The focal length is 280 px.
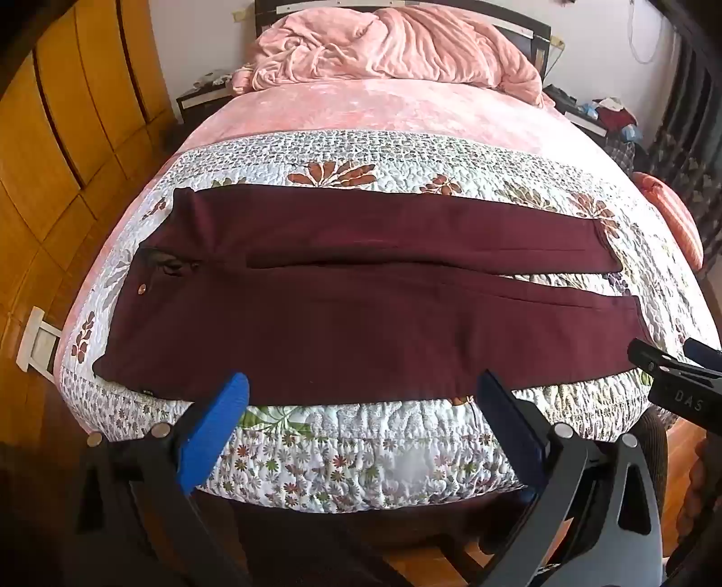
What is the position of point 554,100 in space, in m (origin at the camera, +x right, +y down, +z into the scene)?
(1.329, -1.370, 1.195)

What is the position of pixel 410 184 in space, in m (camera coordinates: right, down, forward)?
(0.085, -0.203, 0.465)

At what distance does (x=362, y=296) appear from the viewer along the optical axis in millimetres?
328

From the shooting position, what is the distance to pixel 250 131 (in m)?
0.629

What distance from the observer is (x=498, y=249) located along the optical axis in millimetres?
374

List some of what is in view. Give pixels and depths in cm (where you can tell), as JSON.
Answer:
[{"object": "flowered quilt", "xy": [361, 434], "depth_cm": 25.1}, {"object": "crumpled pink blanket", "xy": [388, 45]}, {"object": "pink sheet", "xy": [370, 113], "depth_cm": 67.5}]

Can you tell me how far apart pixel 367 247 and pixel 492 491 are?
337 mm

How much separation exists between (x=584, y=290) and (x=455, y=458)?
33.4 cm

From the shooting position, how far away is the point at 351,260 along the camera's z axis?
35.3 cm

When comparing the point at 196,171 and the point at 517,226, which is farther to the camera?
the point at 196,171

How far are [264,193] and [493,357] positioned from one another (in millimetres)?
418

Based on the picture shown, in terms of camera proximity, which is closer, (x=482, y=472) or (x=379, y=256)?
(x=482, y=472)

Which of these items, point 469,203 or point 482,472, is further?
point 469,203

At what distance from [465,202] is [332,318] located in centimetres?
30.6

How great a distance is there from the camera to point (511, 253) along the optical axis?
371mm

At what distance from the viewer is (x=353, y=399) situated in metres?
0.267

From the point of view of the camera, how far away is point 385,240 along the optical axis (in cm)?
36.6

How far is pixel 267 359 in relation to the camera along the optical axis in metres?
0.282
